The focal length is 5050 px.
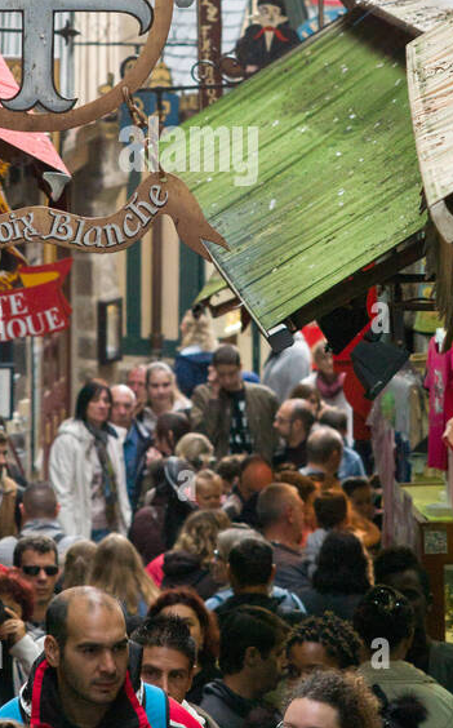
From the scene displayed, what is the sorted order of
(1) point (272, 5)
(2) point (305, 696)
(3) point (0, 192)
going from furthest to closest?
(1) point (272, 5)
(3) point (0, 192)
(2) point (305, 696)

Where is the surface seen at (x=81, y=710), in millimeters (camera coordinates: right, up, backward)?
(-382, -915, -13375)

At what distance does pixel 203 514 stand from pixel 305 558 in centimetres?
137

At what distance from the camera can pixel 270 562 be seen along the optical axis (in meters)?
20.0

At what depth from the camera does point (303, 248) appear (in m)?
18.0

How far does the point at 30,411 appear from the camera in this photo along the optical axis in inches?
2063

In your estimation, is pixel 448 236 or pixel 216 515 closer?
pixel 448 236

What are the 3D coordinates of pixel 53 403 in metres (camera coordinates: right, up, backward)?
(-1.93, -0.44, -56.40)

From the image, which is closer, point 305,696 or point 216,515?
point 305,696

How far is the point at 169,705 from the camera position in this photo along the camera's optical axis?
13737 millimetres

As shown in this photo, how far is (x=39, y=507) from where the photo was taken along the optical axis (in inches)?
1052

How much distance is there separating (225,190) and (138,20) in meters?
7.52

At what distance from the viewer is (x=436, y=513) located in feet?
84.3

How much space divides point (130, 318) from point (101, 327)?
11472 millimetres

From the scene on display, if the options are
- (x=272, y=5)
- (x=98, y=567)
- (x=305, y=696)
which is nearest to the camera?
(x=305, y=696)

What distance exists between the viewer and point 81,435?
33.5 m

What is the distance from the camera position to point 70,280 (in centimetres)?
5961

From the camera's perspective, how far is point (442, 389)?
2795 cm

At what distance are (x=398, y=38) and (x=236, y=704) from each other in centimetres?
840

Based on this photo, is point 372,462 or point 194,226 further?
point 372,462

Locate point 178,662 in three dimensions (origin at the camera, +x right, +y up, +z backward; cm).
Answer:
(-15, -91, -1543)

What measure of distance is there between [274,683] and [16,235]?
2390mm

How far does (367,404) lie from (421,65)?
12005 mm
